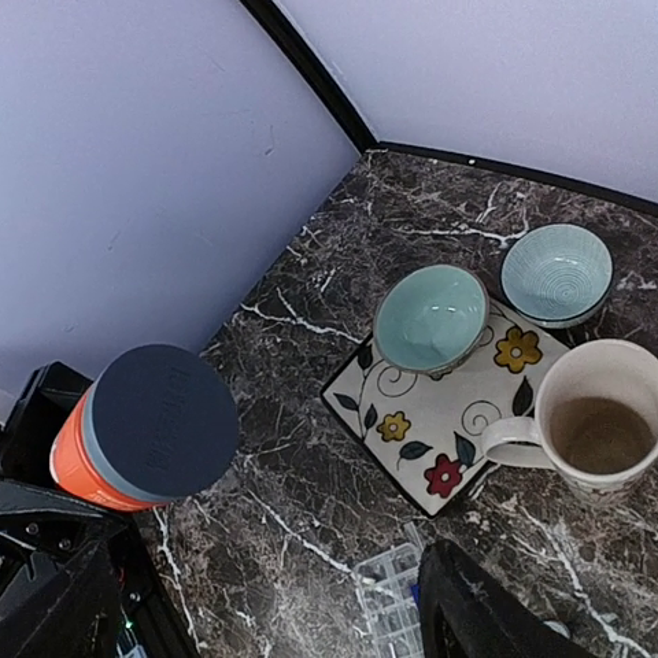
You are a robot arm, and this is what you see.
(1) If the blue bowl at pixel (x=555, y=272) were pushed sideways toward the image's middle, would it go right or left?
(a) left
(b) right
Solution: a
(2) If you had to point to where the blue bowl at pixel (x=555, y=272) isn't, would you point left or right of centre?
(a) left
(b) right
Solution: a
